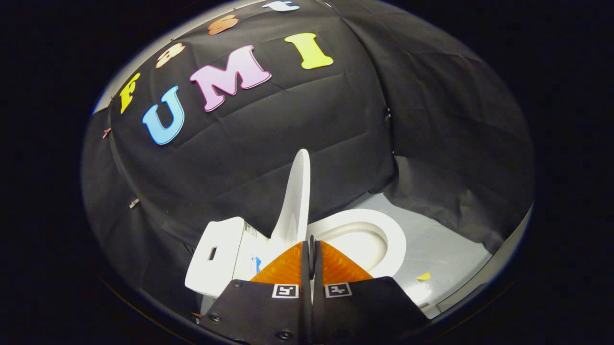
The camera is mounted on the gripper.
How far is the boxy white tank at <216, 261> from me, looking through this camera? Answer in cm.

33.0

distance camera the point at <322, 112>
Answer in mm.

741

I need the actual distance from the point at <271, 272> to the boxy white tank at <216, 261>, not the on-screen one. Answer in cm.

43.0

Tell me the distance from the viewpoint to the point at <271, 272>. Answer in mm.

83

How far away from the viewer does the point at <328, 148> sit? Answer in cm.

85.9

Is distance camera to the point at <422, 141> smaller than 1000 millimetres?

yes

